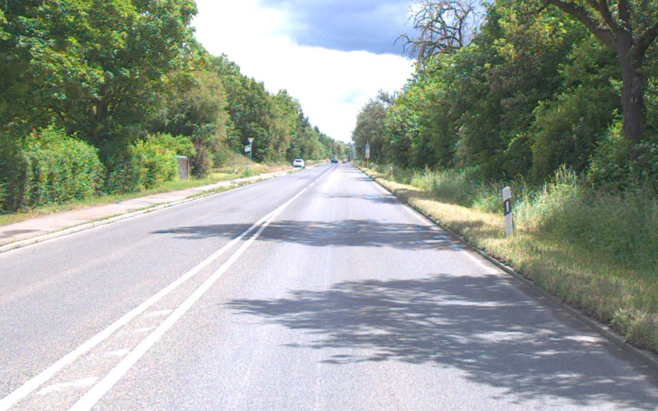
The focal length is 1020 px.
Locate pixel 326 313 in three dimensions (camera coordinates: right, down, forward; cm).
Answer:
(-3, 106, 1054)

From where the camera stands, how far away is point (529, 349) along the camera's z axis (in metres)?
8.59

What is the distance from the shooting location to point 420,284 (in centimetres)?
1296

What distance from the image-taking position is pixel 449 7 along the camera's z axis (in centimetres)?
4227

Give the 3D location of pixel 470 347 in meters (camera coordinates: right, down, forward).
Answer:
(1.19, 1.13, 8.55)

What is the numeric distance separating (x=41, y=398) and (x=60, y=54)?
24123mm

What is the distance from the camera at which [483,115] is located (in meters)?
40.3

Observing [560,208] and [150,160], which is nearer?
[560,208]

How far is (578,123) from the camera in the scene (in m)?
29.3

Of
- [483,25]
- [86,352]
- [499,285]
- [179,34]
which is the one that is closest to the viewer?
[86,352]

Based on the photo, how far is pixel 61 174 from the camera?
3603 cm

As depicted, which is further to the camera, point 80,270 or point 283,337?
point 80,270

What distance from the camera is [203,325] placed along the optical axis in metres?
9.65

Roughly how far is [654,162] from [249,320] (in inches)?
474

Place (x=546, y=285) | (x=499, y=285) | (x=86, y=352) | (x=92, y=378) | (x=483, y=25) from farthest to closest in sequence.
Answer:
(x=483, y=25) > (x=499, y=285) > (x=546, y=285) > (x=86, y=352) > (x=92, y=378)

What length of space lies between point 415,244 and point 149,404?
518 inches

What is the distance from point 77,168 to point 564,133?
18198 millimetres

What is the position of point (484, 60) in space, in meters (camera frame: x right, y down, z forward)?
(5.93, -5.27, 38.43)

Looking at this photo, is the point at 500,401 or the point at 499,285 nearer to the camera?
the point at 500,401

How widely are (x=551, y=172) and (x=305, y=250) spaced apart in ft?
45.5

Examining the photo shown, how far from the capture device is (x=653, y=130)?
71.4 feet

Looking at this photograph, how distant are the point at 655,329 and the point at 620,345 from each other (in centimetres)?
45

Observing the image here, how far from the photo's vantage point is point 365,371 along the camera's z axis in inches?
299
